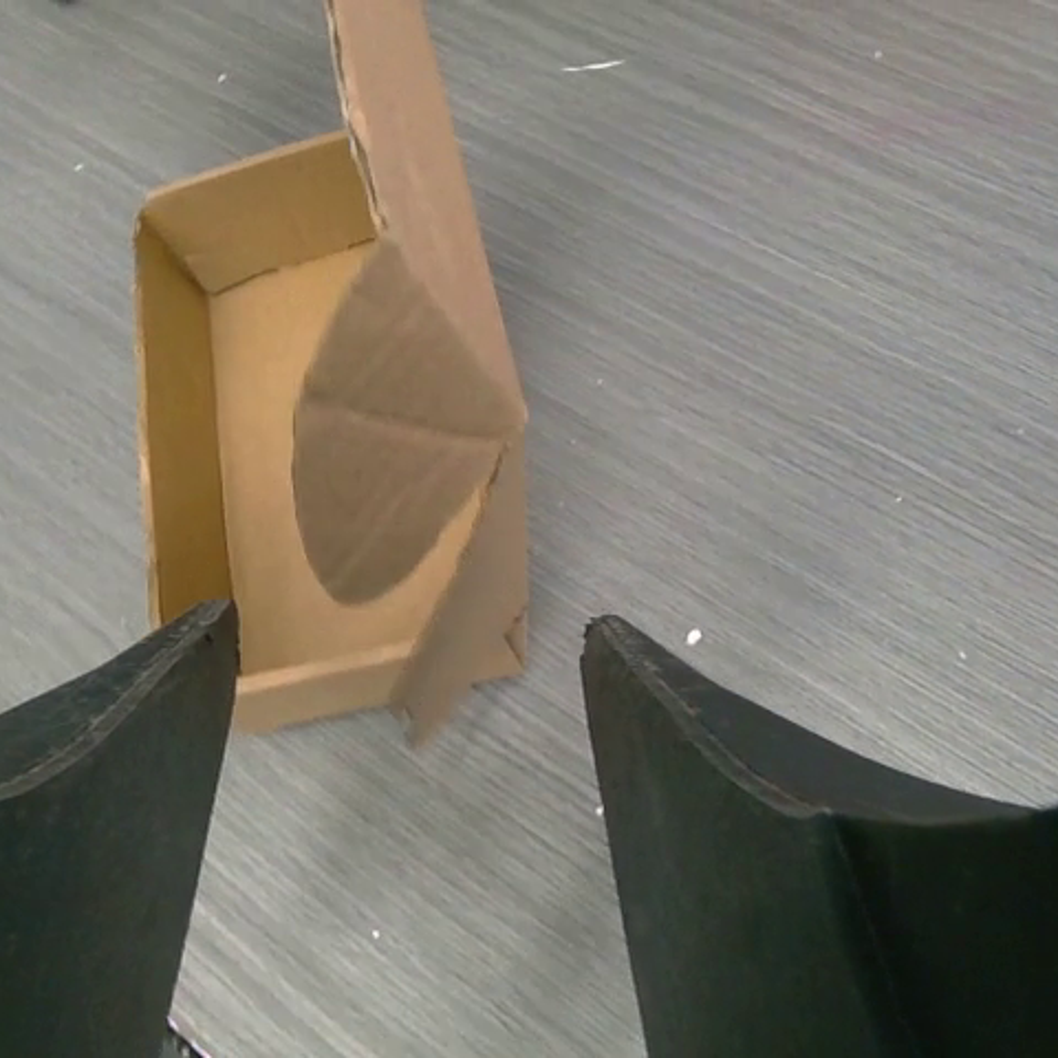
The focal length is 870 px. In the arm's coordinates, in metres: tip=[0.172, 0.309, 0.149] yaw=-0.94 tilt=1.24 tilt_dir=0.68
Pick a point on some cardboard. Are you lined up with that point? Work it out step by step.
Cardboard: pixel (333, 413)
Going straight down, the gripper lands at: (406, 632)
Offset right in the picture ≈ -0.001 m
Offset up in the picture ≈ 0.013 m
Picture right, in the arm's axes = (cos(yaw), sin(yaw)) = (cos(-0.94), sin(-0.94)) = (0.590, -0.808)
Picture up, in the arm's axes = (-sin(yaw), cos(yaw)) = (0.808, 0.590)
Move = offset right · picture right + offset up · picture up = -0.001 · (0.590, -0.808) + 0.013 · (0.808, 0.590) = (0.010, 0.008) m
Goal = tip + move = (0.172, 0.309) + (0.010, 0.008) = (0.182, 0.317) m
Length of the move = √(0.010² + 0.008²) = 0.013 m
Lined up (within 0.02 m)? 0.013 < 0.02, so yes
